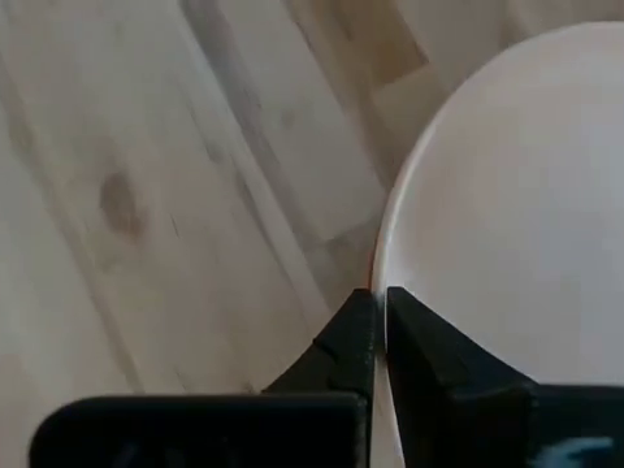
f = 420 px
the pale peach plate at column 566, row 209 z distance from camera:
13.4 cm
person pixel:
not in this picture
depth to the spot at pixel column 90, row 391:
19.0 cm
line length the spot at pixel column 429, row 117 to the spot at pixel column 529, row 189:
6.4 cm
